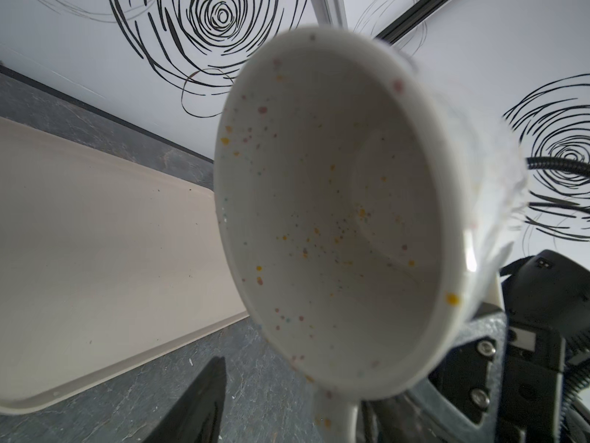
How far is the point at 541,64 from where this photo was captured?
21.25 inches

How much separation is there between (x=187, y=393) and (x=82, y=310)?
245mm

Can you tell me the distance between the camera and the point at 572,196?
525mm

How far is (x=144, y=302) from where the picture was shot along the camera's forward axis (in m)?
0.30

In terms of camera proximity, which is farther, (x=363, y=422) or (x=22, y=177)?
(x=22, y=177)

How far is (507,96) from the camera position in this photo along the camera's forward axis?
55.8 centimetres

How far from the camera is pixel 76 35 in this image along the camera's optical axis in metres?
0.34

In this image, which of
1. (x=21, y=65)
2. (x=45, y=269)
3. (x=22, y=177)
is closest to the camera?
(x=45, y=269)

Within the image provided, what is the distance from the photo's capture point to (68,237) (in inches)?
10.23

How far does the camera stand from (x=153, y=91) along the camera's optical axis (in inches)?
18.03

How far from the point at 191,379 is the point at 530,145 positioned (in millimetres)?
755

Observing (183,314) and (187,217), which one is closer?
(183,314)

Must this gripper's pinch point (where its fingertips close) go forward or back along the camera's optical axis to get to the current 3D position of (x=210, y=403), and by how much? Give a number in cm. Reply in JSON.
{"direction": "back", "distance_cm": 1.8}

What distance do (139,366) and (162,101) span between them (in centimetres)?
43.7

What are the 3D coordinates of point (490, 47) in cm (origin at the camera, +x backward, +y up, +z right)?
(-57.2, 36.7, 44.2)

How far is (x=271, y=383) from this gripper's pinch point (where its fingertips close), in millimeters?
391

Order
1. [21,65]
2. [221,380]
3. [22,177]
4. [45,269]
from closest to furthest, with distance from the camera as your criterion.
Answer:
[221,380], [45,269], [22,177], [21,65]

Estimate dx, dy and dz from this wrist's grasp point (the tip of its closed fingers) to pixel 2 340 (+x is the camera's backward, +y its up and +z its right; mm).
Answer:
(-91, -32, -221)

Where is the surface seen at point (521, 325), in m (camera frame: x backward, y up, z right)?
(-0.134, -0.052, 0.122)

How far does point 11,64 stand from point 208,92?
281 mm

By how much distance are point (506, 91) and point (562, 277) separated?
568 mm

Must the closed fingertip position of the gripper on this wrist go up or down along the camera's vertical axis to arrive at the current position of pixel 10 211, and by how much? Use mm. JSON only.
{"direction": "up", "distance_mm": 61}

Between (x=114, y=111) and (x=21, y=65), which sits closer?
(x=21, y=65)

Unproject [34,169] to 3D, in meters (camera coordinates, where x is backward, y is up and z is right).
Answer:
(-0.265, 0.053, -0.281)

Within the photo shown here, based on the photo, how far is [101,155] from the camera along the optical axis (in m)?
0.34

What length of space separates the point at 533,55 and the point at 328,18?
0.45m

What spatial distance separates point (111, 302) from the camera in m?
0.26
